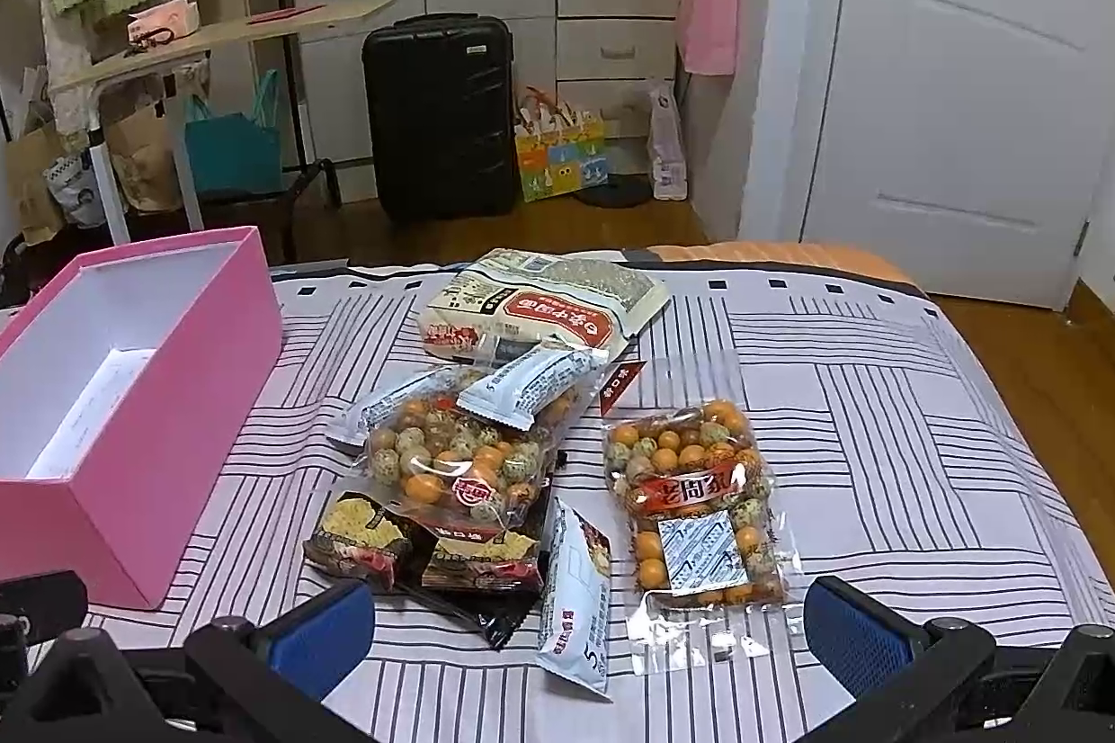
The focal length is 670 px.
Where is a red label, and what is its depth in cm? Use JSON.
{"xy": [584, 323], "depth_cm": 44.1}
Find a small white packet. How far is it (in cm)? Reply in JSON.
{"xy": [579, 566], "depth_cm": 30.9}
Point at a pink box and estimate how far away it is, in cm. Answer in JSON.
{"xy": [65, 399], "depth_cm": 43.1}
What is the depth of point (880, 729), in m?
0.063
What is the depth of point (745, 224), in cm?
131.5
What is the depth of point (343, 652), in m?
0.112
